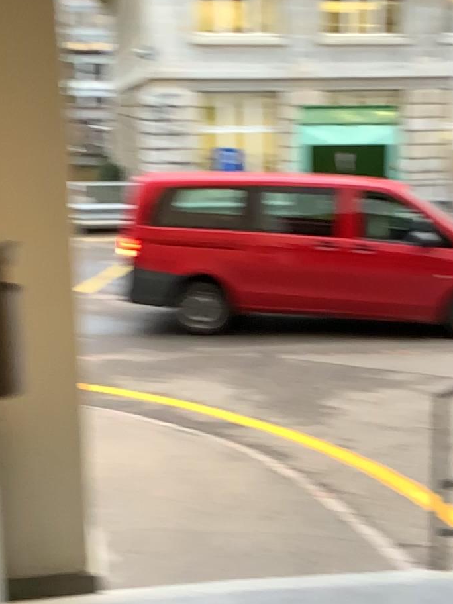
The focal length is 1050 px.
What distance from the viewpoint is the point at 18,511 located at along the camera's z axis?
15.9 feet

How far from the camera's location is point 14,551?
4.93 metres

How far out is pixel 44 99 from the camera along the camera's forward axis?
183 inches

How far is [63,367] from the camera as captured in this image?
4927mm

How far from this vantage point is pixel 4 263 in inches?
185
